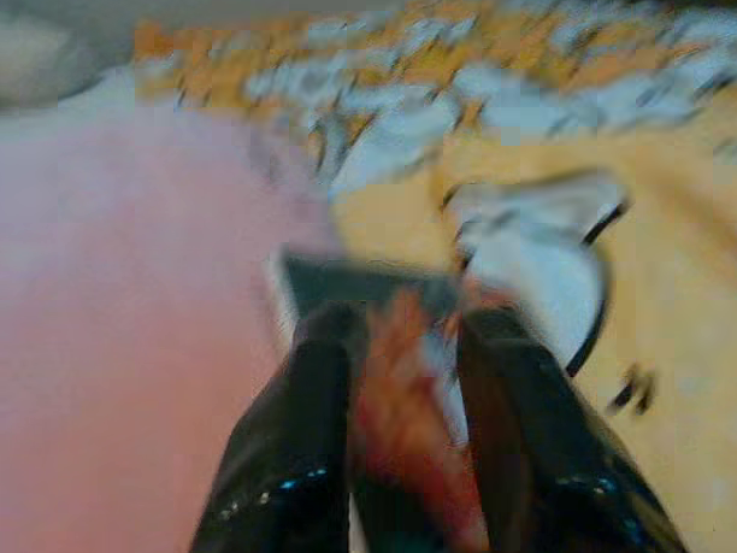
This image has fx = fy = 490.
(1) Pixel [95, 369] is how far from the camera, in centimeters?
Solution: Approximately 14.9 cm.
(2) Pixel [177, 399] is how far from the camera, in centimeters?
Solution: Approximately 14.7 cm.
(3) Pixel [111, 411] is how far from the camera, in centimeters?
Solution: Approximately 14.0 cm.
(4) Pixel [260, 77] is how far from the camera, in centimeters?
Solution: Approximately 79.3 cm.
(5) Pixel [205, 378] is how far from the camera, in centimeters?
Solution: Approximately 15.4 cm.
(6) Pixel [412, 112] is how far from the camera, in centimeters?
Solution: Approximately 57.9 cm.
